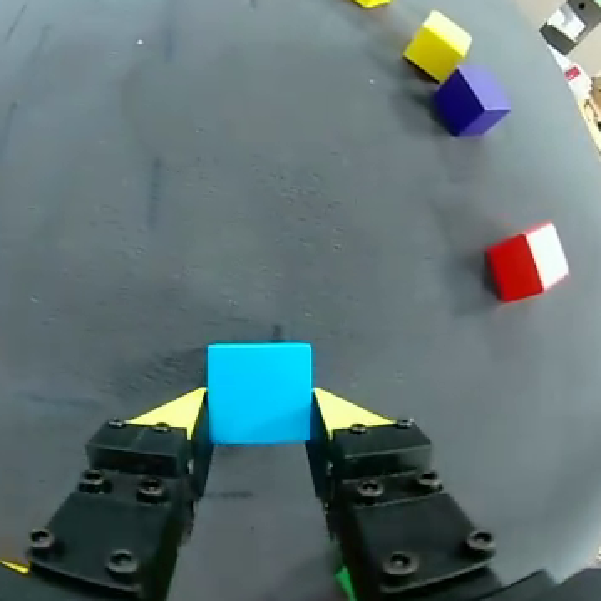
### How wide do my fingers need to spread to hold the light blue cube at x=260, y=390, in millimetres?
roughly 30 mm

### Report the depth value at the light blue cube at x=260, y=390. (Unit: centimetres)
roughly 9.7 cm

